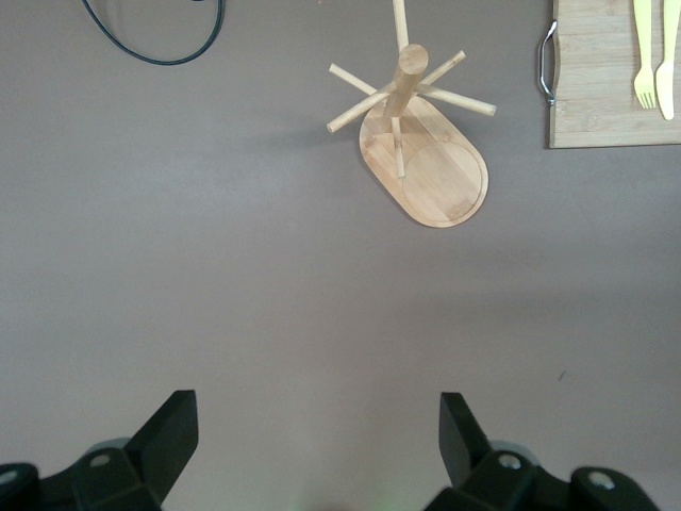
> If I'm looking through this camera, how far away is the surface at 631,265?
Roughly 63.5 centimeters
> Tell me how far into the scene the surface at 23,122 sits, measured from the camera.
Roughly 63.9 centimeters
> Is it more than 33 centimeters from the camera to the surface at 62,217? Yes or no?
Yes
> Say the depth of the surface at 514,167.
Roughly 62.2 centimeters
> What depth would a depth sensor at the camera report for the surface at 666,426?
Roughly 66.7 centimeters
> depth of the surface at 389,289
Roughly 65.4 centimeters
> Compute the depth of the surface at 253,54 in camera coordinates.
Roughly 61.4 centimeters
